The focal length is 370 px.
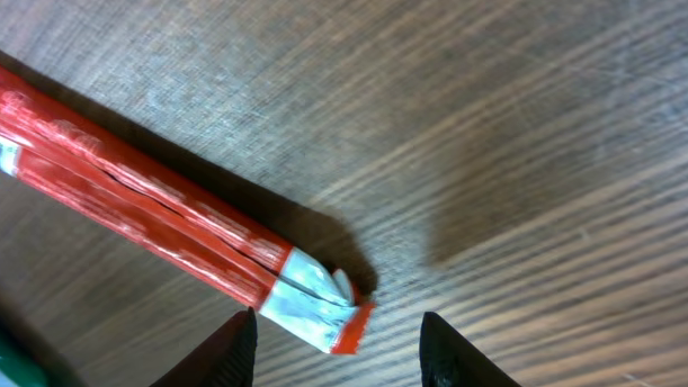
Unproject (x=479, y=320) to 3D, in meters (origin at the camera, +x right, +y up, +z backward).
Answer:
(0.041, -0.039, -0.111)

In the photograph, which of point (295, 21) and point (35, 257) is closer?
point (295, 21)

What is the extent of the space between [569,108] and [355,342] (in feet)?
0.280

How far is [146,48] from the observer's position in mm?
92

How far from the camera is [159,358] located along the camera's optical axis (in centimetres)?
15.1

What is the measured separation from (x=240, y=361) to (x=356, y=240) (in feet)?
0.146

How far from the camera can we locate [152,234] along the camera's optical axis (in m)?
0.103

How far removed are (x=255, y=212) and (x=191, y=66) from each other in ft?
0.142

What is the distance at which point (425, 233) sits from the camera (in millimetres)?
101

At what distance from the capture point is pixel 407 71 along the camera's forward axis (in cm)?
8.4

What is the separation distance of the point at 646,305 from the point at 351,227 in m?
0.082

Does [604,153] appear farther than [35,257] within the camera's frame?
No

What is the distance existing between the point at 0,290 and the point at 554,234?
210 mm

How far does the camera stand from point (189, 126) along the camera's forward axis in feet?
0.328

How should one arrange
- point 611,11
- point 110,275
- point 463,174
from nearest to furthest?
point 611,11, point 463,174, point 110,275

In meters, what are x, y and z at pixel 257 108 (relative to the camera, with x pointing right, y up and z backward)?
(-0.022, 0.022, -0.094)

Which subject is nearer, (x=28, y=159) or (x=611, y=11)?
(x=611, y=11)

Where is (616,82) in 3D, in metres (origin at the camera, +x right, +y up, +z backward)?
(0.057, 0.023, -0.077)

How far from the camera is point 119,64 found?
0.314 feet

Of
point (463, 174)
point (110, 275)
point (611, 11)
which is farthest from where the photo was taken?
point (110, 275)

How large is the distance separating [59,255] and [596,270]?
0.178 metres

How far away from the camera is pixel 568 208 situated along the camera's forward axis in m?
0.091

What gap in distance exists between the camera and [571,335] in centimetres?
10.8
